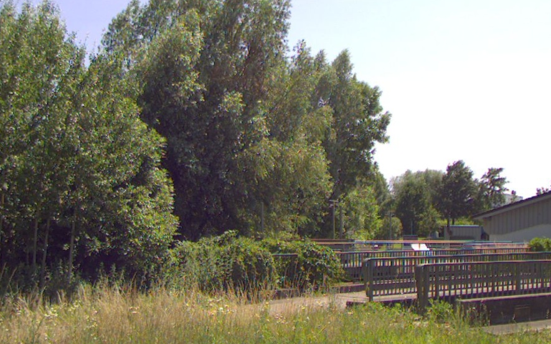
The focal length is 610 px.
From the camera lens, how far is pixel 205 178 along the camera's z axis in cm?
2730

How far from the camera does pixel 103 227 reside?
17.3 meters

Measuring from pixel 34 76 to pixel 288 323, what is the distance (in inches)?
446

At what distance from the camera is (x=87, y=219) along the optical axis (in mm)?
17492

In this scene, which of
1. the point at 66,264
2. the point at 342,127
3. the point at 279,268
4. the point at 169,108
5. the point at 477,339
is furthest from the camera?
the point at 342,127

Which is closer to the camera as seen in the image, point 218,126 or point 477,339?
point 477,339

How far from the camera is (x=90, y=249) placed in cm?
1886

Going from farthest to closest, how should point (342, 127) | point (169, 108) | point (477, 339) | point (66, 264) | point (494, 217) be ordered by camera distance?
1. point (342, 127)
2. point (494, 217)
3. point (169, 108)
4. point (66, 264)
5. point (477, 339)

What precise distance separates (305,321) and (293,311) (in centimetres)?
63

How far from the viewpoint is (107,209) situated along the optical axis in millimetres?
17161

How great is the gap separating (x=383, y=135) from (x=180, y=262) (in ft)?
103

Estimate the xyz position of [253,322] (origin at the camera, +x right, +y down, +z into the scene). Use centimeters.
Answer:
(-29, 177, 741)

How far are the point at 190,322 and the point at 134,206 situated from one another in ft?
36.5

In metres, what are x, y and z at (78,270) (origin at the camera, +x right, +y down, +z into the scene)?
(-5.96, 2.85, 17.72)

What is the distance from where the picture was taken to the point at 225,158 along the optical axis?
2789 cm

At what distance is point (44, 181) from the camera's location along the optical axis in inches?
692

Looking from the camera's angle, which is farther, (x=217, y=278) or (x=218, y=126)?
(x=218, y=126)

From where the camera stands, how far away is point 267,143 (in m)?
27.2

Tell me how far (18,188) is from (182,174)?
554 inches

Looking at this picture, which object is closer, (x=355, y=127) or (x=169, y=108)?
(x=169, y=108)

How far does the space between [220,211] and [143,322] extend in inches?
869

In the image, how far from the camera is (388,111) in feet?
164

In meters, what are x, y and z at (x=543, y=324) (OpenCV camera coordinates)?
(4.07, 2.27, 9.88)
